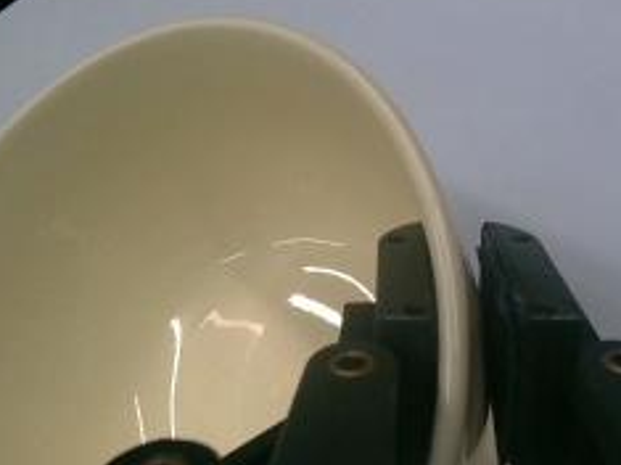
**Question:** Find the depth of the bowl at (x=173, y=286). (Unit: centimetres)
**Answer:** 19.8 centimetres.

**Question:** Report the depth value at point (x=144, y=342). (Unit: centimetres)
**Answer:** 19.5 centimetres.

**Question:** Estimate how far from the lens point (x=77, y=421) is. (Unit: centimetres)
**Answer:** 18.6 centimetres.

